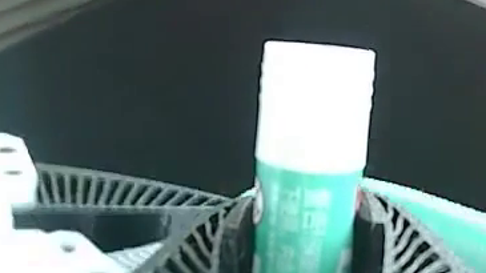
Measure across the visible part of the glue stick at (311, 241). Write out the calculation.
Physical size: about 1.9 cm
Edges: (255, 238), (351, 244)
Size in pixels = sqrt((351 - 255)^2 + (244 - 238)^2) = 96 px
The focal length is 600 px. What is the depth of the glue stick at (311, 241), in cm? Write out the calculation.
Depth = focal length * physical size / size in pixels = 600 * 1.9 / 96 = 11.9 cm
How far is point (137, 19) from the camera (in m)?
0.68
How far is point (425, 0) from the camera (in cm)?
63.3
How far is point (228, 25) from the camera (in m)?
0.65
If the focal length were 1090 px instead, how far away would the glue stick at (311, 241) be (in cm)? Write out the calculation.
Depth = focal length * physical size / size in pixels = 1090 * 1.9 / 96 = 21.6 cm
